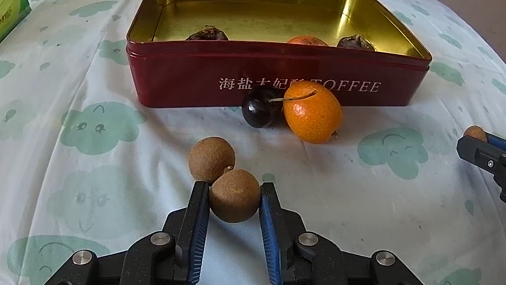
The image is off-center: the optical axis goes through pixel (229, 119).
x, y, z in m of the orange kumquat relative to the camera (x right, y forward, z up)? (0.045, 0.143, 0.005)
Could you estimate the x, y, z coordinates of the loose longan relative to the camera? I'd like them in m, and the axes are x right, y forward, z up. (-0.010, 0.122, -0.018)
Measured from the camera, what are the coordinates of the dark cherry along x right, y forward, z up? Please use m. (0.017, 0.153, 0.005)
